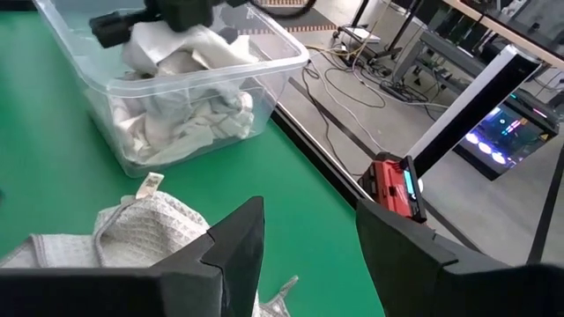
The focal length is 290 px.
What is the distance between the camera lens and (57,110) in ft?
1.189

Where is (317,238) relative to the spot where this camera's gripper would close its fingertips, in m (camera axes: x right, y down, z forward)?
(0.030, 0.083, 0.259)

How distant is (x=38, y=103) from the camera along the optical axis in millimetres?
360

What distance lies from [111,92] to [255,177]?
0.700ft

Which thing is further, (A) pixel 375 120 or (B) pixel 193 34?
(A) pixel 375 120

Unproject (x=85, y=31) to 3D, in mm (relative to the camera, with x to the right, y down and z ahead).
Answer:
(-261, -167, 369)

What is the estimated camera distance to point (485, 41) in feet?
8.559

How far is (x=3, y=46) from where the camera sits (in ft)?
1.322

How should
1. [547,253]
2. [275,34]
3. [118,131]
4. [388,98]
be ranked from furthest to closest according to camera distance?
1. [388,98]
2. [547,253]
3. [275,34]
4. [118,131]

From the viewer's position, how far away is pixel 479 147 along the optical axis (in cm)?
220.6

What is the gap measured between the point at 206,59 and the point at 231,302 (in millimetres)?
276

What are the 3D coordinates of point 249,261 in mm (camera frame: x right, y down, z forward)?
(-10, 28, 80)

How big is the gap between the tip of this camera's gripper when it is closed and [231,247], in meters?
0.049

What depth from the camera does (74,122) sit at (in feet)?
1.178

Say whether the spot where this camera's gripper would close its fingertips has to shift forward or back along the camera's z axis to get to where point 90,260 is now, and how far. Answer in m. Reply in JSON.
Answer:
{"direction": "forward", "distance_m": 0.126}

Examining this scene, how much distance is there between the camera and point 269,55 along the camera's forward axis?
39.2 centimetres

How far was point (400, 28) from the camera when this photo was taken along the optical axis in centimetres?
284.3

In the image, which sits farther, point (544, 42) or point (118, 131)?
point (544, 42)

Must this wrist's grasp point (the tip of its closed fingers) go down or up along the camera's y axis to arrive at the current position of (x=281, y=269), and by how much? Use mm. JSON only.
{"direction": "down", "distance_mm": 106}

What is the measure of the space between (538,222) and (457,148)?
0.737 m

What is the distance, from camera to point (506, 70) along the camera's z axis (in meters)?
1.269

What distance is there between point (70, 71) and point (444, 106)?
2.964m

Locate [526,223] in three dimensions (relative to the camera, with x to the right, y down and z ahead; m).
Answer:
(1.671, 0.444, 1.971)

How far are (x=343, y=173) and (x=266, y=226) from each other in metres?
0.161

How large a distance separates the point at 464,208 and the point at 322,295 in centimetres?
190.1

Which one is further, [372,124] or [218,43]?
[372,124]

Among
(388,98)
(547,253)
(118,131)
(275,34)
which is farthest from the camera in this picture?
(388,98)
